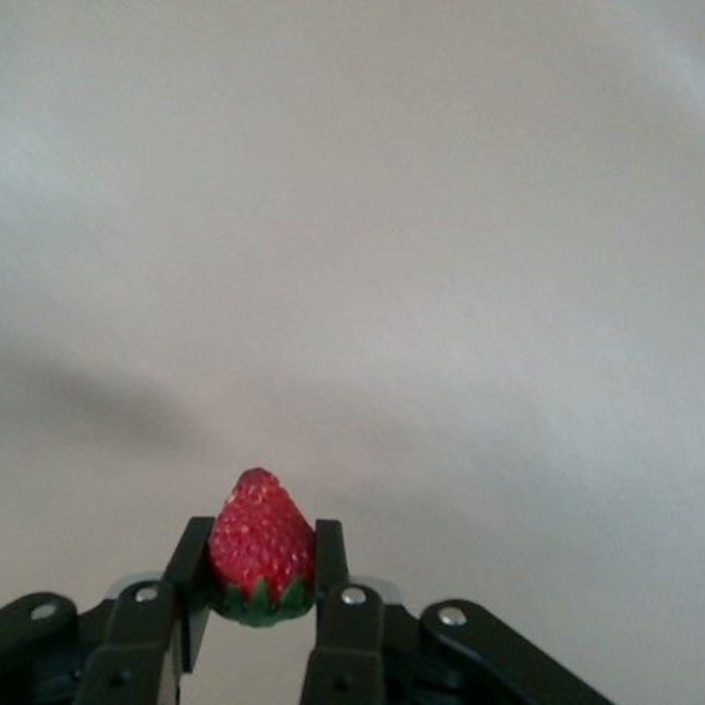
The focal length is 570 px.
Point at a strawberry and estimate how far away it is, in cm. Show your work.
Pixel: (260, 542)
Opposite edges: (261, 467), (261, 624)
Size in pixels = 624 - 467 = 157 px
True size ≈ 3.9 cm
Distance from the camera = focal length × true size / size in pixels = 570 × 3.9 / 157 = 14.2 cm
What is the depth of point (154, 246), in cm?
24.9
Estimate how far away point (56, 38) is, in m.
0.238
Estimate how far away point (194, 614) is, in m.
0.132
